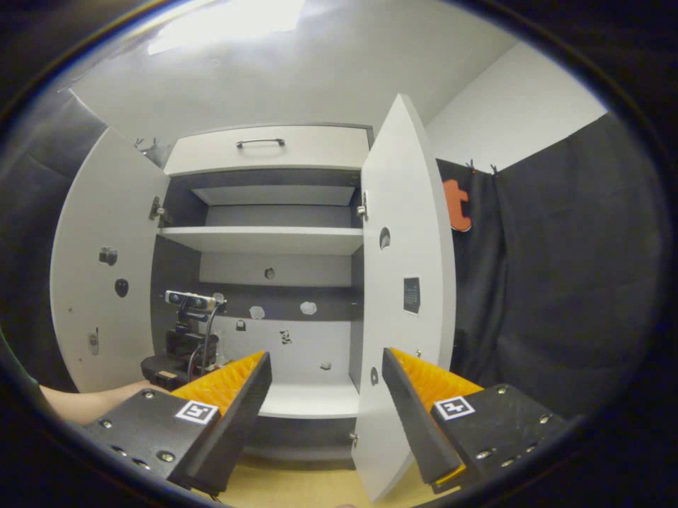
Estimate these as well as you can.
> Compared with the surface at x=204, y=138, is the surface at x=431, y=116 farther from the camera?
Yes.
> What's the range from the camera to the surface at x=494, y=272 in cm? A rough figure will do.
87
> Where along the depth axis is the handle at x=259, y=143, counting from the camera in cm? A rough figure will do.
45
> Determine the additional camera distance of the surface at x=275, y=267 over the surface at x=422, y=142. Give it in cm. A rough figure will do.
46
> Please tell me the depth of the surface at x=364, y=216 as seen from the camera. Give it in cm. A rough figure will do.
44
